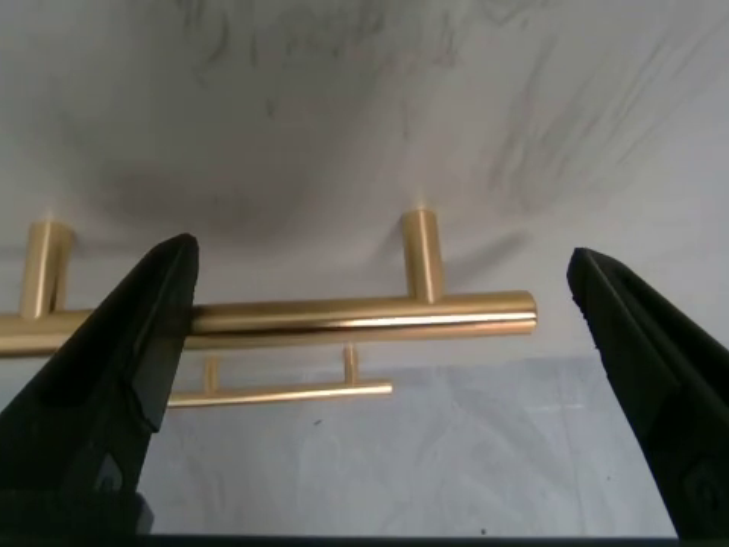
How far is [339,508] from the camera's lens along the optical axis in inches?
20.74

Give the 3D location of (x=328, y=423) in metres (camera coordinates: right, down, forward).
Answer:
(-0.039, 0.161, 0.534)

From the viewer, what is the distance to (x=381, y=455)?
537 mm

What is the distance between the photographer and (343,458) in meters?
0.532

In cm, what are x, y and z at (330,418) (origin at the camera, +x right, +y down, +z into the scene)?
(-3.7, 15.7, 53.5)

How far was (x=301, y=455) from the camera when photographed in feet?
1.731

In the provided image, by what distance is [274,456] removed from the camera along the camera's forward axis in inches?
20.61

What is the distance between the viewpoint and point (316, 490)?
0.526m

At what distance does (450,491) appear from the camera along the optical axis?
21.29 inches

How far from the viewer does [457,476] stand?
1.780ft

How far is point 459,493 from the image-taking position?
54.1 cm
